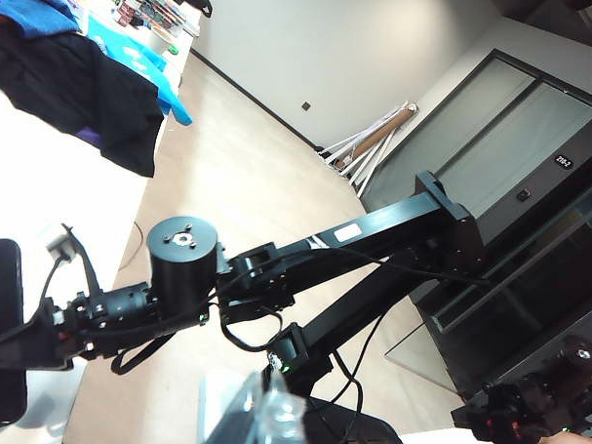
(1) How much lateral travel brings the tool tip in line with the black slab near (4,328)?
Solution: left 27.7 centimeters
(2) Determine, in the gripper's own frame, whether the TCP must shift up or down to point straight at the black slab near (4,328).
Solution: down
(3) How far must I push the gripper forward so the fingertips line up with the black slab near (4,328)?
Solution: 24.1 centimeters
